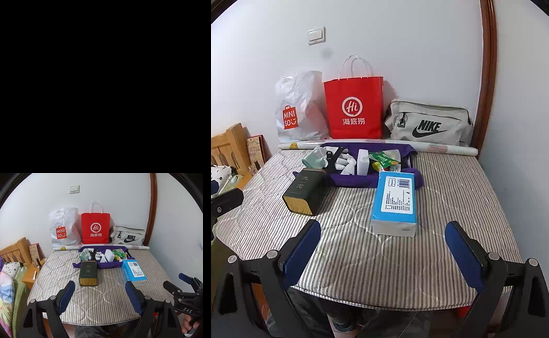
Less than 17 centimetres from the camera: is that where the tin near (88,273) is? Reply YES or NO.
NO
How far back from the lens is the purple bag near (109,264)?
44.0 centimetres
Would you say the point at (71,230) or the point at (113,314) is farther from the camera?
the point at (71,230)
